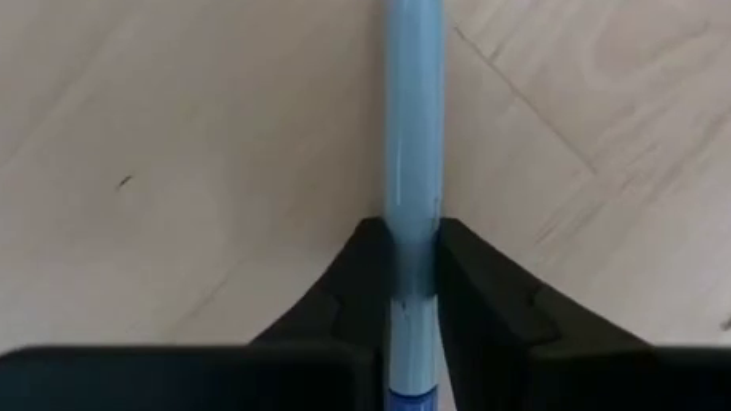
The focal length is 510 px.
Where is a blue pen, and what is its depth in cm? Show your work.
Pixel: (413, 101)
Opposite edges: (384, 199), (441, 199)
Size in the image = 441 - 384 = 57 px
Actual size ≈ 1.1 cm
Distance from the camera = focal length * actual size / size in the image = 510 * 1.1 / 57 = 9.8 cm
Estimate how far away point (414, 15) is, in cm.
9.3
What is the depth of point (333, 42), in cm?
9.7
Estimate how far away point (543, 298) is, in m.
0.07
